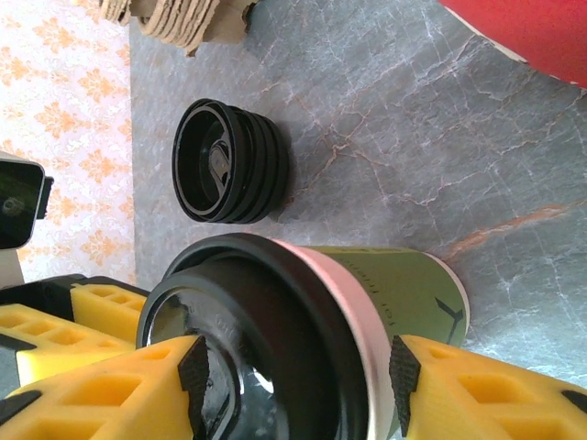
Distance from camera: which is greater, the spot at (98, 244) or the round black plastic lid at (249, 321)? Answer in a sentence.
It would be the spot at (98, 244).
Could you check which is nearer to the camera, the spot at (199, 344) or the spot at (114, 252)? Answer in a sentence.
The spot at (199, 344) is nearer.
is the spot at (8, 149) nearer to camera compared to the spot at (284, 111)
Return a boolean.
False
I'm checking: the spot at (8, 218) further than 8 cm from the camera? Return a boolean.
True
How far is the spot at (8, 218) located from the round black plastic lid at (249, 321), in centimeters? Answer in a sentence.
My estimate is 13.7 cm.
